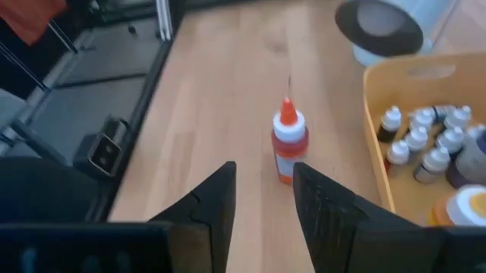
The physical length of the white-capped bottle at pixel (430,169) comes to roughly 4 cm.
